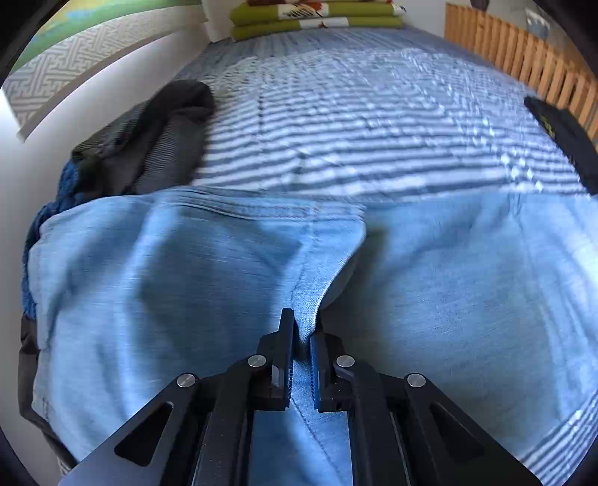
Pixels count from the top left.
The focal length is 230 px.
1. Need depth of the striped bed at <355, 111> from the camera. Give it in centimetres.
approximately 24.1cm
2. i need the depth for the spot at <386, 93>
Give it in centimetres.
approximately 25.7cm
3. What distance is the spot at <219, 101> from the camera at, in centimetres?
approximately 33.2cm
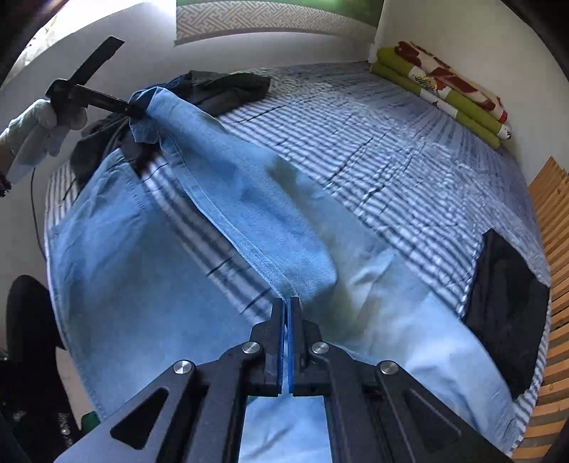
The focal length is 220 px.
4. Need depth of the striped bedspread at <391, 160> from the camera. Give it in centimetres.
approximately 40.0cm
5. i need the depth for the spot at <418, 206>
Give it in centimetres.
approximately 33.6cm
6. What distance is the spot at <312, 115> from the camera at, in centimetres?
approximately 47.9cm
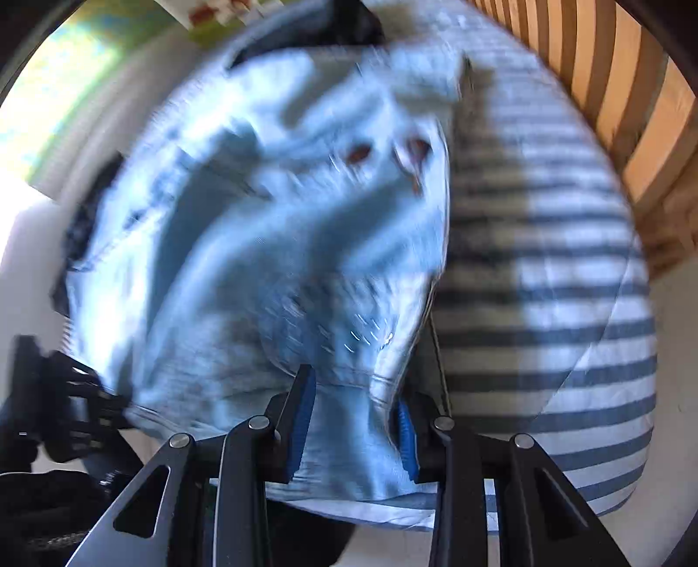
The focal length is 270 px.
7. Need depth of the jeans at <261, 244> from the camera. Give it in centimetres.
approximately 14.3cm
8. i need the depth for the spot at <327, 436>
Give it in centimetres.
approximately 12.5cm
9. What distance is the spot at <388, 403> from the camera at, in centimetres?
approximately 10.5cm
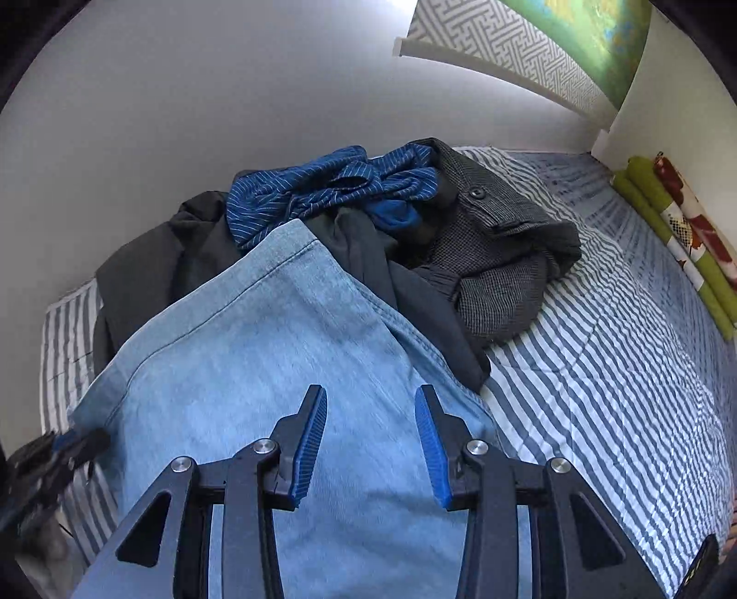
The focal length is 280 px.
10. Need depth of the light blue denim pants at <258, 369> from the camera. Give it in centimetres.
approximately 14.4cm
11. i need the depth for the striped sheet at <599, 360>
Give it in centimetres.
approximately 25.5cm
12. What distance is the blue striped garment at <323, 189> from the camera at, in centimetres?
approximately 20.9cm
